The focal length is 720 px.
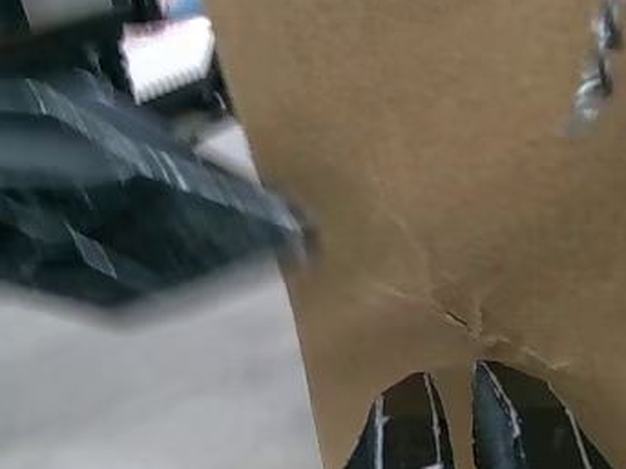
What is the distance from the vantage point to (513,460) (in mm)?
69

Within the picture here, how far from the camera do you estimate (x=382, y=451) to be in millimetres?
72

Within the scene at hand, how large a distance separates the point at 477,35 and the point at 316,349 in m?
0.050

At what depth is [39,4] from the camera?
0.121m

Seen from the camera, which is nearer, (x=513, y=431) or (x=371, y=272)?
(x=513, y=431)

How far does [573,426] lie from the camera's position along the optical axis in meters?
0.072

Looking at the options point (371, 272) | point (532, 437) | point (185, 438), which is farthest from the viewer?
point (185, 438)

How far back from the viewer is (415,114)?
0.293 ft

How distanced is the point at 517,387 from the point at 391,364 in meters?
0.023

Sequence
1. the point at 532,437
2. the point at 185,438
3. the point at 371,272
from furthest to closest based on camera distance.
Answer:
the point at 185,438, the point at 371,272, the point at 532,437

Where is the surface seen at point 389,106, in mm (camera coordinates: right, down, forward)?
(10, -16, 91)

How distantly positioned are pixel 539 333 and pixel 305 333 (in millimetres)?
35

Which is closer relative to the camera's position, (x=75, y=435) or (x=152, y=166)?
(x=152, y=166)

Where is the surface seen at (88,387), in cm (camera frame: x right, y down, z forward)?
(-7.4, 5.1, 24.3)

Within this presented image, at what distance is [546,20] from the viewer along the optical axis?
0.077m

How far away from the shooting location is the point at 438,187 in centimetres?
9.0

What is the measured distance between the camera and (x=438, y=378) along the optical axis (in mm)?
98

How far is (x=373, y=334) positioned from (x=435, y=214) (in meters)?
0.021

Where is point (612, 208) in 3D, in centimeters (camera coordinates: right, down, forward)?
(3.5, -0.3, 8.1)

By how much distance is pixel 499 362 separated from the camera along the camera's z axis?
0.092 m

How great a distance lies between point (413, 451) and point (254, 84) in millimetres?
53

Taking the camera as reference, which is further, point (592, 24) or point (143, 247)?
point (143, 247)
